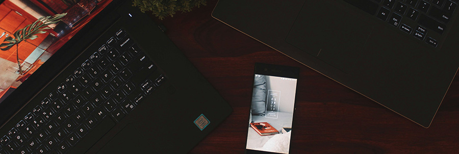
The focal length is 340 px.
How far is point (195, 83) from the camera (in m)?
0.512
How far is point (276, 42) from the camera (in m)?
0.521
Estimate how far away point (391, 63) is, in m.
0.518
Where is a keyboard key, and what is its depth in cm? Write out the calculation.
Location: (431, 24)
Opposite edges: (419, 17), (444, 30)
Apparent size = √((444 - 419)² + (30 - 17)²) = 28 px
Actual size ≈ 4.2 cm
Distance = focal length × actual size / apparent size = 340 × 4.2 / 28 = 51.0 cm
